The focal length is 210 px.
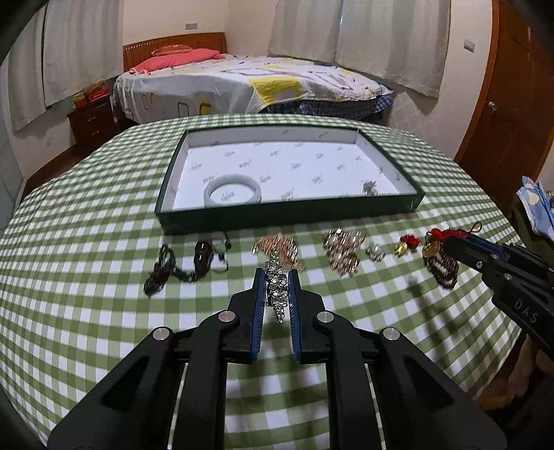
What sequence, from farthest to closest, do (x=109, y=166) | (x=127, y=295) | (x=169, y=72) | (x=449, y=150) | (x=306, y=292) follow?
(x=449, y=150)
(x=169, y=72)
(x=109, y=166)
(x=127, y=295)
(x=306, y=292)

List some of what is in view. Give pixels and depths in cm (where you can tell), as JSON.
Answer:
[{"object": "black cord pendant", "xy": [202, 259]}, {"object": "small pearl flower", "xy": [376, 251], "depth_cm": 20.5}, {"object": "dark green tray", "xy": [287, 213], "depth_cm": 21.6}, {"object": "gold brooch", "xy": [280, 248]}, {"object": "silver rhinestone brooch", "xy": [277, 289], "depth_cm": 12.4}, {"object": "pearl brooch", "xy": [341, 251], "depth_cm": 19.6}]

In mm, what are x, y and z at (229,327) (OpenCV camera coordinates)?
(-18, 39, 72)

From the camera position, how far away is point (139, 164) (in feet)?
1.00

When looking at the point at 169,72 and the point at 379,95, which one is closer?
the point at 169,72

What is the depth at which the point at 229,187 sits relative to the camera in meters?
0.27

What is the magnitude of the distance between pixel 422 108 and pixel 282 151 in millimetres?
1655

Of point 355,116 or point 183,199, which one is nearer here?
point 183,199

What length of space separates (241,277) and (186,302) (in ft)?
0.18

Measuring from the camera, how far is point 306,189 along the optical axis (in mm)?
275

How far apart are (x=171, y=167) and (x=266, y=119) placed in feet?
1.13

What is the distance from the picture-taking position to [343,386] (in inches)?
1.78

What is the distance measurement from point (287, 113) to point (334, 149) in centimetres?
38.7

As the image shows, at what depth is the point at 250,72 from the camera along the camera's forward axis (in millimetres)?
650

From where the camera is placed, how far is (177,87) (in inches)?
28.17

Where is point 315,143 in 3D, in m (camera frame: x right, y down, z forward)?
(0.073, -0.151, 0.378)

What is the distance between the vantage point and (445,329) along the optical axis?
5.72 inches

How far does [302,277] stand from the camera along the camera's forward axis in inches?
7.40
